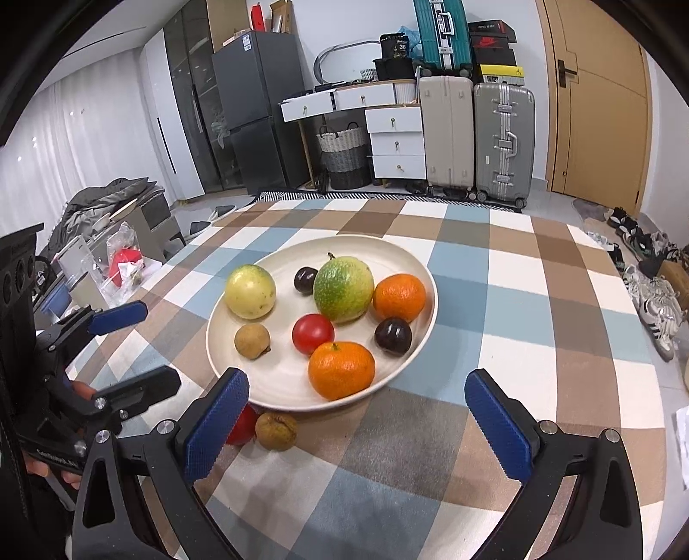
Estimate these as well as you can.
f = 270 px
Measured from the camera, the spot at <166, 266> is 38 cm away.
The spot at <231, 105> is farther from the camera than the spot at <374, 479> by 140 cm.
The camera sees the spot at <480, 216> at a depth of 33 cm.
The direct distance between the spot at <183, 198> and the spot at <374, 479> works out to 368 cm.
